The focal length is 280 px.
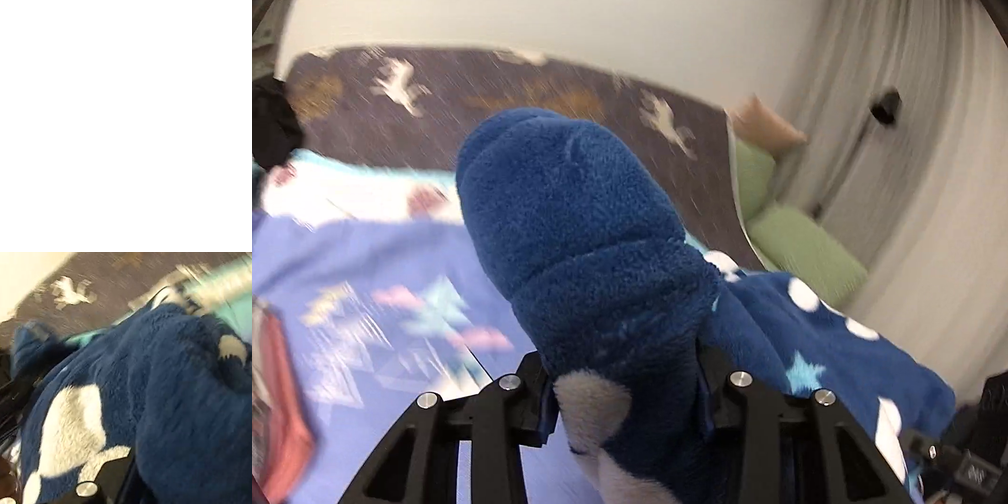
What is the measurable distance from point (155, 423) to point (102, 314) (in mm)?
1116

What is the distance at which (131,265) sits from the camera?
1.077 m

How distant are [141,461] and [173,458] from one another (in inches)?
0.52

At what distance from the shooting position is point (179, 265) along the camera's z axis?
0.949 meters

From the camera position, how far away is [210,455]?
0.081 meters

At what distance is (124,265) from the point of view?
3.595 feet

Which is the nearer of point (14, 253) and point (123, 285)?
point (123, 285)

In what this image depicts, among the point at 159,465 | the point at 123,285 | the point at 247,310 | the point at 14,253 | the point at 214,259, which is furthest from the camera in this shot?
the point at 14,253

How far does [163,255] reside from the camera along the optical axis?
39.00 inches

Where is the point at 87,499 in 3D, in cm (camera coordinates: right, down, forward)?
(-1.4, 3.7, 8.2)

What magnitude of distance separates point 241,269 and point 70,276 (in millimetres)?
842

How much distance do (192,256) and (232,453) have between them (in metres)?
0.977

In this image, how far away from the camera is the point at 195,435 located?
0.085m

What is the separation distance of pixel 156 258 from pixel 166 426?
103.8 cm

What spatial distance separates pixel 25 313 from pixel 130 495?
153.2cm

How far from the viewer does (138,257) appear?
3.468 ft

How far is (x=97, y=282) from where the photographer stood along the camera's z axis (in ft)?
3.882

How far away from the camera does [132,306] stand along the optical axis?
1.046 m

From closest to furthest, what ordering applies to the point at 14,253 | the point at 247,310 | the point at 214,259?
1. the point at 247,310
2. the point at 214,259
3. the point at 14,253

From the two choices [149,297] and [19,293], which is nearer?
[149,297]

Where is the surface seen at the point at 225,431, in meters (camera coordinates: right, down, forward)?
(0.029, 0.016, 0.079)

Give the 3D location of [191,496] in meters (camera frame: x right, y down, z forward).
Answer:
(0.019, 0.038, 0.083)
